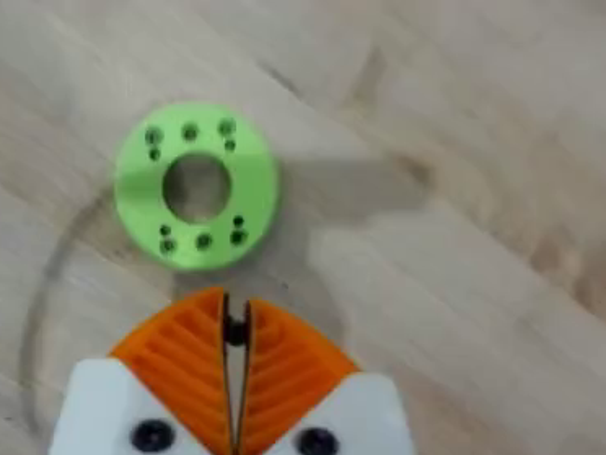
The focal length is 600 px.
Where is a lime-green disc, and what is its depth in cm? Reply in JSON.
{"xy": [189, 129], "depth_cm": 31.7}
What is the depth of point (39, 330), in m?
0.34
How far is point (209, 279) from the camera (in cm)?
34.5
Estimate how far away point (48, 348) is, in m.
0.35
